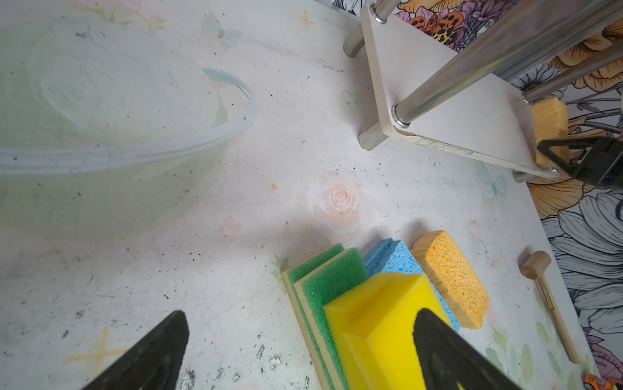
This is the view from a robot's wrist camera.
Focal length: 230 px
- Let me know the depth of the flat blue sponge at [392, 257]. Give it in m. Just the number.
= 0.26
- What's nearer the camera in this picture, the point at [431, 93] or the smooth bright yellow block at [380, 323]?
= smooth bright yellow block at [380, 323]
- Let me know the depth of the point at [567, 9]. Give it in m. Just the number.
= 0.16
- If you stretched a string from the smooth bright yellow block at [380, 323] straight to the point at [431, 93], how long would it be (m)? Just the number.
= 0.21
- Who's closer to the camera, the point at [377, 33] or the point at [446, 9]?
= point at [377, 33]
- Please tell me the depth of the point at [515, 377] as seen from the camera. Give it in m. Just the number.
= 0.36
